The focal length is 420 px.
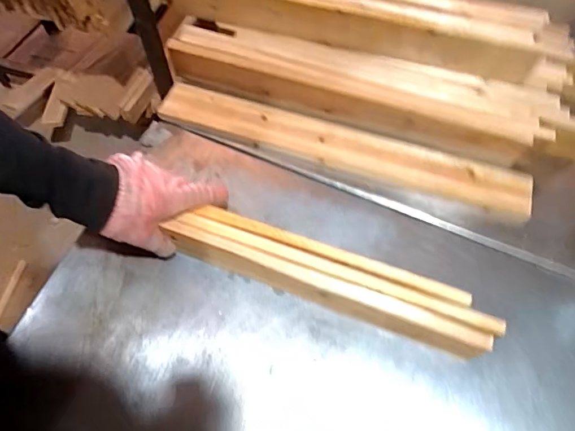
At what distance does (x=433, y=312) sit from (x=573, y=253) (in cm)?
23.4

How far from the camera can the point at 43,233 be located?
1337 mm

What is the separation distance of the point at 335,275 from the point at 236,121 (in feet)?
0.875

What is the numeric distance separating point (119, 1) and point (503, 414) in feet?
3.756

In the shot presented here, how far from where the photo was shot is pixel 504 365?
0.446 metres

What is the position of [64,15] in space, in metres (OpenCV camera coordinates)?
(-0.545, -0.490, 1.021)

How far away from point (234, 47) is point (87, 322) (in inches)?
15.45

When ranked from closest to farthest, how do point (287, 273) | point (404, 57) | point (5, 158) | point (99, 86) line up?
point (5, 158) → point (287, 273) → point (404, 57) → point (99, 86)

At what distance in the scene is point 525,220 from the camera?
0.517 meters

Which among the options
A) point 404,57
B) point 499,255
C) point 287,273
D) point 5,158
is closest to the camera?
point 5,158

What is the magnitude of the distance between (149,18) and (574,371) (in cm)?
115.5

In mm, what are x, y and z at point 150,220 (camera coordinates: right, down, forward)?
(-140, 5, 426)

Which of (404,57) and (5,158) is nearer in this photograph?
(5,158)

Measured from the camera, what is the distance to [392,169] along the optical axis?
1.800 feet

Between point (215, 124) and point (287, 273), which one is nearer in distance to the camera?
point (287, 273)

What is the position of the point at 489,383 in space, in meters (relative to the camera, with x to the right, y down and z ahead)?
(0.212, 0.176, 0.438)

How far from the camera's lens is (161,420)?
0.420m

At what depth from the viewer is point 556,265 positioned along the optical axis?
0.497m

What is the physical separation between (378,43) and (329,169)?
7.25 inches

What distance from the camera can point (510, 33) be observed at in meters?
0.517

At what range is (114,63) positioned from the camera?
1346mm

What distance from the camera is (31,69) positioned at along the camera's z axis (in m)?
1.422

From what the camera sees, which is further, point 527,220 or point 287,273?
point 527,220
